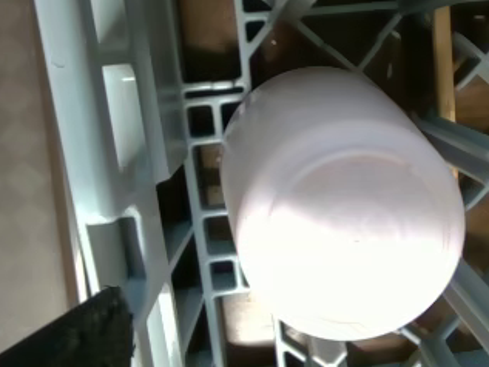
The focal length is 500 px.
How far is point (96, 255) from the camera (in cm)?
12.4
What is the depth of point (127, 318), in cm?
9.3
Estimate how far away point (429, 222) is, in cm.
12.0
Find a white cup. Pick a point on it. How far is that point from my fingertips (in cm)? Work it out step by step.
Where the fingertips would meet: at (316, 329), depth ~ 9.5 cm
White cup: at (341, 193), depth ~ 11.7 cm
Forward = object depth - fingertip depth = 11.7 - 9.5 = 2.2 cm
Right of the fingertips ~ 0.6 cm
Down from the fingertips ~ -2.4 cm
Distance = sqrt(forward**2 + right**2 + down**2) = sqrt(2.2**2 + 0.6**2 + (-2.4)**2) = 3.3 cm
